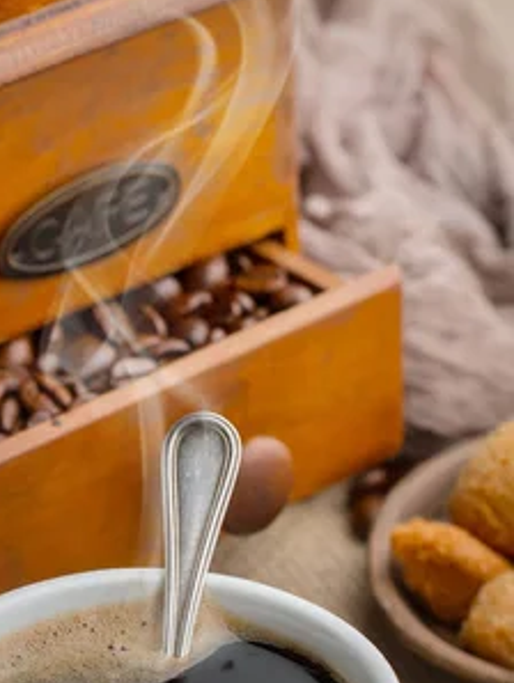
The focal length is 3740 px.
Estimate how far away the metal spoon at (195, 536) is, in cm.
70.3
